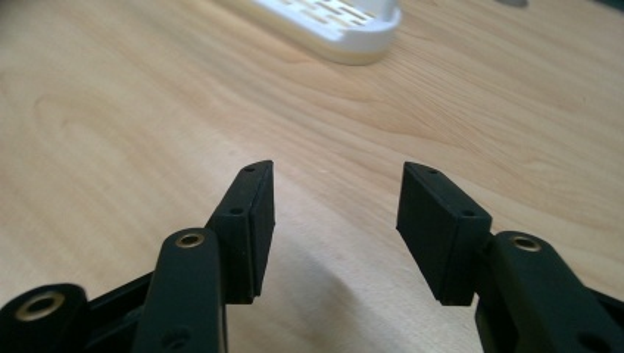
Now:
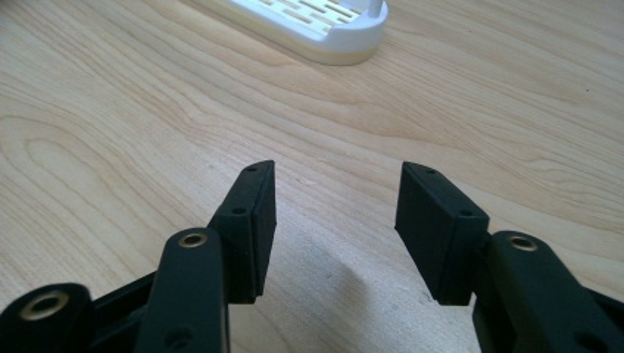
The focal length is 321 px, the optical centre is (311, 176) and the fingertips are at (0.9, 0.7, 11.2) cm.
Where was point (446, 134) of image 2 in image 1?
[450, 134]
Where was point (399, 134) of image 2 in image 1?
[406, 131]
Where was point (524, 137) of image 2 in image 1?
[522, 139]
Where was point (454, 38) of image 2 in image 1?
[461, 44]
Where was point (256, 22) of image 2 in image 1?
[276, 21]
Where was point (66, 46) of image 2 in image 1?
[100, 33]
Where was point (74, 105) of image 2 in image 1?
[105, 90]
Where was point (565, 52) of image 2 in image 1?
[566, 62]
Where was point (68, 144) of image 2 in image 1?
[99, 127]
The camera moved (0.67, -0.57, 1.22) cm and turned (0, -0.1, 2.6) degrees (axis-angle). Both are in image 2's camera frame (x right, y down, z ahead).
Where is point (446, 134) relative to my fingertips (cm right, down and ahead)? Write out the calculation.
Same point in image 1: (450, 134)
Lens distortion: small
Without the rotation = (450, 134) rotated by (0, 0.1, -2.6) degrees = (449, 128)
Parallax in y = 128 − 134 = -6 px, too small to triangulate
Estimated depth ≈ 17.8 cm
Right of the camera = (x − centre x) × depth / focal length = (446 − 311) × 17.8 / 321 = 7.5 cm
Down from the camera = (y − centre y) × depth / focal length = (134 − 176) × 17.8 / 321 = -2.3 cm
From the fingertips = (right, down, depth) − fingertips = (7.5, -2.3, 17.8) − (0.9, 0.7, 11.2) = (6.6, -3.0, 6.6) cm
Is that point where the fingertips would close? no
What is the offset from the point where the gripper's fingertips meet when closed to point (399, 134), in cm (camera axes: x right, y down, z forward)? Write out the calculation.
Same point in image 1: (406, 131)
Lens distortion: small
Without the rotation = (406, 131) rotated by (0, 0.1, -2.6) degrees = (404, 127)
Parallax in y = 127 − 134 = -7 px, too small to triangulate
Estimated depth ≈ 17.3 cm
Right of the camera = (x − centre x) × depth / focal length = (399 − 311) × 17.3 / 321 = 4.7 cm
Down from the camera = (y − centre y) × depth / focal length = (134 − 176) × 17.3 / 321 = -2.3 cm
From the fingertips = (right, down, depth) − fingertips = (4.7, -2.3, 17.3) − (0.9, 0.7, 11.2) = (3.8, -3.0, 6.1) cm
Is that point where the fingertips would close? no
